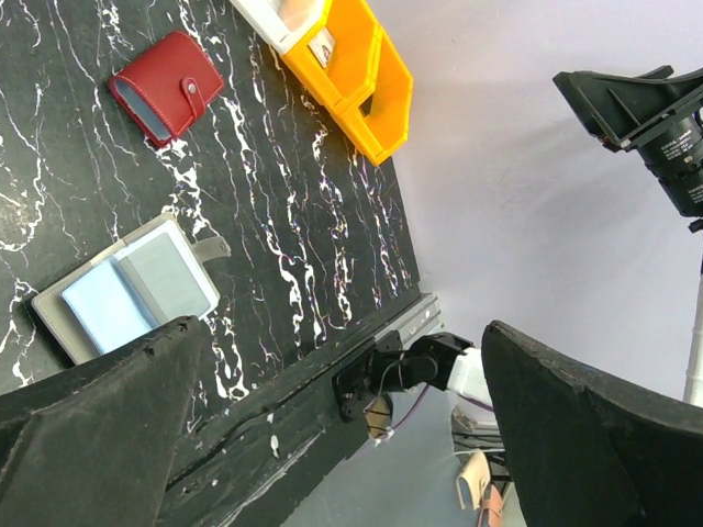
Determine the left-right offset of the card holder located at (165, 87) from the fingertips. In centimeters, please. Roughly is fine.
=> It's 17 centimeters left.
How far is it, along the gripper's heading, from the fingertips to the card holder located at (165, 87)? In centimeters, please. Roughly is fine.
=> Still 33 centimeters.
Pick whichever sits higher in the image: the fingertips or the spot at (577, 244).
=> In the image, the spot at (577, 244) appears higher than the fingertips.
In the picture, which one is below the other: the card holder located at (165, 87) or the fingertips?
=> The fingertips appear below the card holder located at (165, 87) in the picture.
